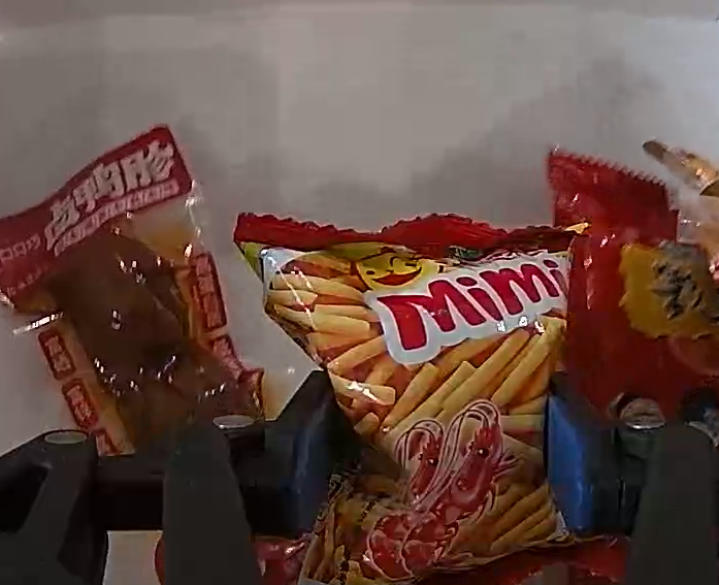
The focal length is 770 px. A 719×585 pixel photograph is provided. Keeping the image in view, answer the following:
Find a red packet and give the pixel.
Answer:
(610, 304)

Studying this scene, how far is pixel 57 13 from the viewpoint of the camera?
230 mm

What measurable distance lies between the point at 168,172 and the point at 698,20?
0.217 meters

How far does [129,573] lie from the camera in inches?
6.96

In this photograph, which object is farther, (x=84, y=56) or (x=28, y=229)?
(x=84, y=56)

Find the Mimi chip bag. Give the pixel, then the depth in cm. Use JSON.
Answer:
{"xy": [445, 335], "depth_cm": 13.1}

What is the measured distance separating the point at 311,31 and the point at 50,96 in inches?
3.52

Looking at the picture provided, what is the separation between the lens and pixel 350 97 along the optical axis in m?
0.241

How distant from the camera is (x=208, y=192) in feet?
0.728

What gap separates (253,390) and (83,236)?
2.53 inches

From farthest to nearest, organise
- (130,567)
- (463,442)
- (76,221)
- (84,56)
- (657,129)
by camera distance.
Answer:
(657,129) > (84,56) > (76,221) > (130,567) > (463,442)

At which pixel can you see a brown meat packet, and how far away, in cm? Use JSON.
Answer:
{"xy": [125, 294], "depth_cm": 20.1}

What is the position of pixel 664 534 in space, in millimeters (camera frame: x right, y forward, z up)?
(31, 74, -26)

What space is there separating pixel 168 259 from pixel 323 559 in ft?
0.319

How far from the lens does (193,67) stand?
237mm

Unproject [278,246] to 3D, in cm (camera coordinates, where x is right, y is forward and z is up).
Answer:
(-1.5, 14.2, 0.8)

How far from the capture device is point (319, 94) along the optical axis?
24.0 centimetres

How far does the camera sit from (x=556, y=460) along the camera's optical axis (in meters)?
0.122

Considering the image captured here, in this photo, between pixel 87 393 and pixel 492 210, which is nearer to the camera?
pixel 87 393

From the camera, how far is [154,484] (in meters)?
0.096
